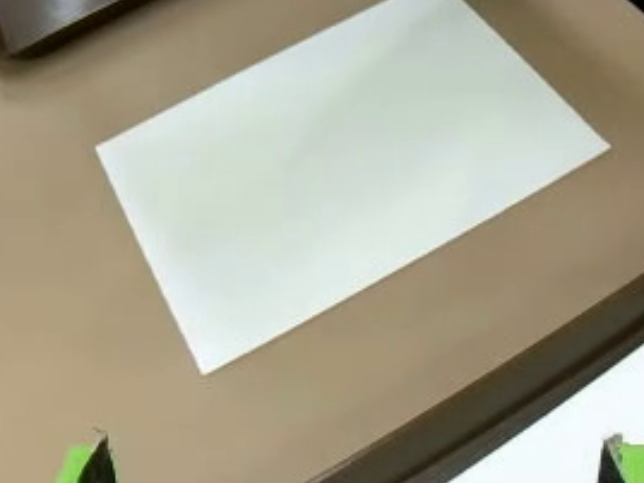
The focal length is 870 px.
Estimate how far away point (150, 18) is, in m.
0.688
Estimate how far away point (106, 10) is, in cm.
67.1
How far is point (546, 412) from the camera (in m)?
0.450
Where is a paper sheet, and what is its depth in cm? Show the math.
Pixel: (395, 130)
Opposite edges: (149, 262), (522, 63)
Apparent size = √((522 - 149)² + (262 - 63)²) = 423 px
True size ≈ 29.1 cm
Depth = focal length · true size / apparent size = 870 · 29.1 / 423 = 59.9 cm
